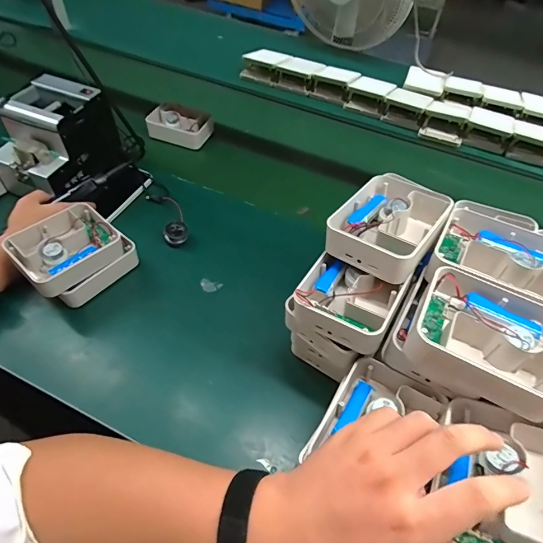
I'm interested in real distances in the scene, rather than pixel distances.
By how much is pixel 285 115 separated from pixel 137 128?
1.578 ft

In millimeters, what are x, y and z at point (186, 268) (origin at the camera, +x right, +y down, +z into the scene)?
(-138, -5, 602)

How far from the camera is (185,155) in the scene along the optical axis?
0.827 meters

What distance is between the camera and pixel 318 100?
99.1cm

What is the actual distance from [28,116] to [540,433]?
31.66 inches

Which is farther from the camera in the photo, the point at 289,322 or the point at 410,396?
the point at 289,322

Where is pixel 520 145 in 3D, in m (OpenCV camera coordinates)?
(0.580, -0.294, 0.866)

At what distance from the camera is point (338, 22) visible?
1261mm

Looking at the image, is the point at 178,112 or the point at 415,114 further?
the point at 415,114

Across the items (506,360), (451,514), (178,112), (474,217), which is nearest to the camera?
(451,514)

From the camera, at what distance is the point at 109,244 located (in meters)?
0.533

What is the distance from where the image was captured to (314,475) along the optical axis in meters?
0.275

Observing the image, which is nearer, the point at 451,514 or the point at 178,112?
the point at 451,514

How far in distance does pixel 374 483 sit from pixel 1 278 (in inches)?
21.72

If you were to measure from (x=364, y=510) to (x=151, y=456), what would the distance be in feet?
0.604

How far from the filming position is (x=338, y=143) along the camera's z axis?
1.097 m

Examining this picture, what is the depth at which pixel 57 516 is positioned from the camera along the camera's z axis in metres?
0.293

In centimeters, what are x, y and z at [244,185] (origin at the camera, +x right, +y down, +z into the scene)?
(-5.5, -17.3, 74.8)

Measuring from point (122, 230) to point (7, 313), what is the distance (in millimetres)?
220

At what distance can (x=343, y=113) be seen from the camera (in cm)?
98.4

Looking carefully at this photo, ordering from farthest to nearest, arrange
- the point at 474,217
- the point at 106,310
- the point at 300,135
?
the point at 300,135 > the point at 106,310 > the point at 474,217

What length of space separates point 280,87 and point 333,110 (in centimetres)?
16.3

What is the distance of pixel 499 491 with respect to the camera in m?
0.237
